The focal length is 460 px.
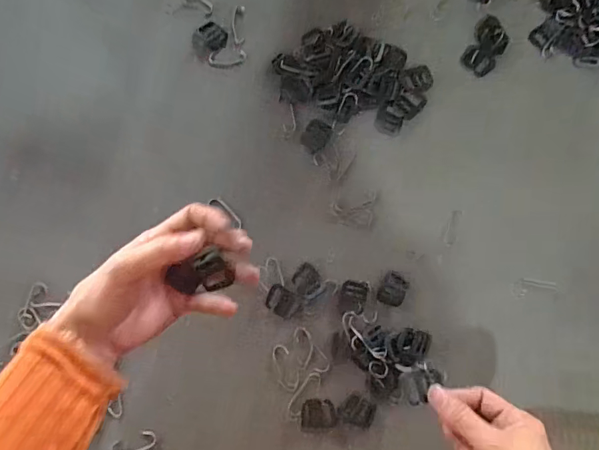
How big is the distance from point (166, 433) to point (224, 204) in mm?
221

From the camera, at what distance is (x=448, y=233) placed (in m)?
0.45

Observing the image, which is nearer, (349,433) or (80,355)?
(80,355)

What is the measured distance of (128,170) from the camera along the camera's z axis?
0.47 m

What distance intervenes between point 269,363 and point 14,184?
1.004ft

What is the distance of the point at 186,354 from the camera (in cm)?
43.3

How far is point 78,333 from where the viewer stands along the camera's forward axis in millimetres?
301

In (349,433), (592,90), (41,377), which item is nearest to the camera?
(41,377)

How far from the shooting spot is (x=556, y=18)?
47.7 cm

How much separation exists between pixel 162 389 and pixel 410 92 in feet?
1.24

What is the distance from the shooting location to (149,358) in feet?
1.41

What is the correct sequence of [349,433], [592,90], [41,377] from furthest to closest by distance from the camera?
[592,90] > [349,433] > [41,377]

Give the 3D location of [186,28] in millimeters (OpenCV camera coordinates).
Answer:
(-120, -207, 485)

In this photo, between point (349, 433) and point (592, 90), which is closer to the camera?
point (349, 433)

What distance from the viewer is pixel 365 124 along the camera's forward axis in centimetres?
46.6

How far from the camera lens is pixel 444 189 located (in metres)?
0.46

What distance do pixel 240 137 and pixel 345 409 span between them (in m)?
0.28

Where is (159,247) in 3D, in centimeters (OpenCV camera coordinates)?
(-8.9, 1.5, 29.3)

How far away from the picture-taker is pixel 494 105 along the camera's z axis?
48.0cm

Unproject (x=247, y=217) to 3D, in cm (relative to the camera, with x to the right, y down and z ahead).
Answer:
(-5.1, -0.8, 45.4)

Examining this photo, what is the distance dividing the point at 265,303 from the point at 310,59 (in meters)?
0.25

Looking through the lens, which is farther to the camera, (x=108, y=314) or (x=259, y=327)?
(x=259, y=327)

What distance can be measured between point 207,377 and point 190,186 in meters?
0.19
